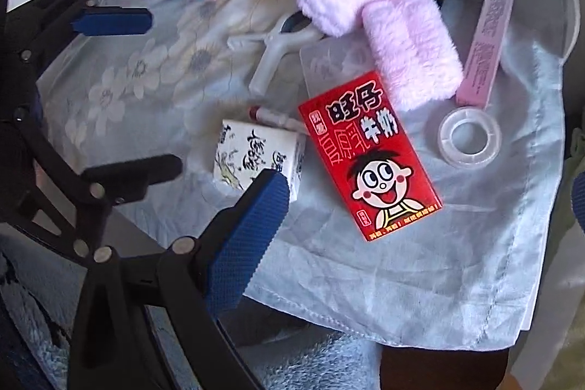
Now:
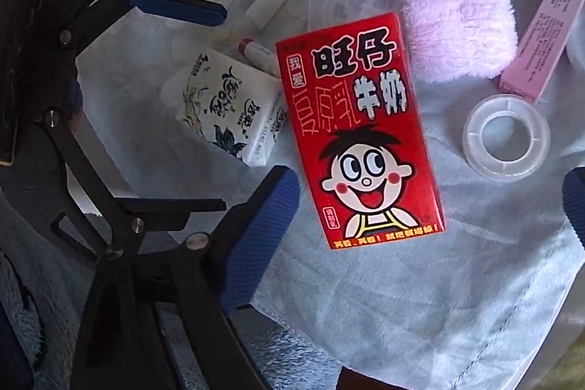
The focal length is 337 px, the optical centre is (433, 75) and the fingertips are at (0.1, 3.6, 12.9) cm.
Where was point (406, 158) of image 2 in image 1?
[405, 164]
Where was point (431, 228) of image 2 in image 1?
[433, 207]
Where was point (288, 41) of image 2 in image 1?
[307, 103]
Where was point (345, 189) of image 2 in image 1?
[369, 194]
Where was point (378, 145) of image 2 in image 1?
[385, 159]
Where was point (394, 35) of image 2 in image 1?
[379, 85]
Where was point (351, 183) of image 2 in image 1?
[373, 189]
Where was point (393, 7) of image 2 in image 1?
[367, 62]
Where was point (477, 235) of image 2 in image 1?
[466, 211]
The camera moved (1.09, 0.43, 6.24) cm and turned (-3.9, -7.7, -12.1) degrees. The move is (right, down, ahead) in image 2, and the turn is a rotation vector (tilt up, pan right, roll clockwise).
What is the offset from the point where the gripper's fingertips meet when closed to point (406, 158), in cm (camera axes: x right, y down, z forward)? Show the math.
Match in image 1: (405, 164)
Lens distortion: small
With the camera's turn undone = (405, 164) rotated by (3.9, 7.7, 12.1) degrees = (435, 137)
Shift in x = 435 − 406 = 29 px
Pixels from centre = 435 − 433 = 2 px
Depth = (focal length × move right − pixels from centre × move ahead) ÷ shift = (337 × 1.09 − 2 × 6.24) ÷ 29 = (367.33 − 12.48) ÷ 29 = 354.85 ÷ 29 = 12.2 cm
Right of the camera = (x − centre x) × depth ÷ focal length = (406 − 433) × 12.2 ÷ 337 = -1.0 cm
Down from the camera = (y − centre y) × depth ÷ focal length = (158 − 75) × 12.2 ÷ 337 = 3.0 cm
From the fingertips = (right, down, depth) − fingertips = (-1.0, 3.0, 12.2) − (0.1, 3.6, 12.9) = (-1.1, -0.6, -0.7) cm
Would closing now pinch that exact spot? yes
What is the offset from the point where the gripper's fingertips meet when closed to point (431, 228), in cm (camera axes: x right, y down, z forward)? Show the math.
Match in image 1: (433, 207)
Lens distortion: small
With the camera's turn undone = (433, 207) rotated by (3.9, 7.7, 12.1) degrees = (453, 184)
Shift in y = 184 − 228 = -44 px
Pixels from centre = 184 − 75 = 109 px
Depth = (focal length × move down − pixels from centre × move ahead) ÷ shift = (337 × 0.43 − 109 × 6.24) ÷ (-44) = (144.91 − 680.16) ÷ (-44) = -535.25 ÷ (-44) = 12.2 cm
Right of the camera ≈ -0.1 cm
Down from the camera ≈ 6.0 cm
From the fingertips = (right, down, depth) − fingertips = (-0.1, 6.0, 12.2) − (0.1, 3.6, 12.9) = (-0.2, 2.4, -0.7) cm
Would closing now pinch that exact spot? no
